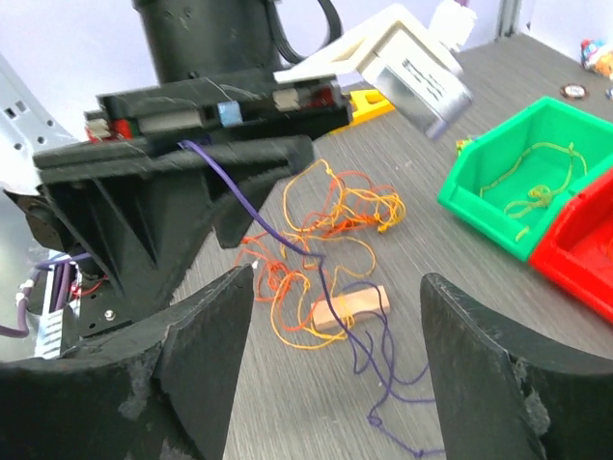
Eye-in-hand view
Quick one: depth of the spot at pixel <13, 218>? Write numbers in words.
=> Sixty-three centimetres.
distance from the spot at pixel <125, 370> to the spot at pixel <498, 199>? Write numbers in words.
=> Forty-nine centimetres.
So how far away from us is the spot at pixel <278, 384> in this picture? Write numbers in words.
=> Thirty-eight centimetres.
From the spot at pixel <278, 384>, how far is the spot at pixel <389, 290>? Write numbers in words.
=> Fourteen centimetres.
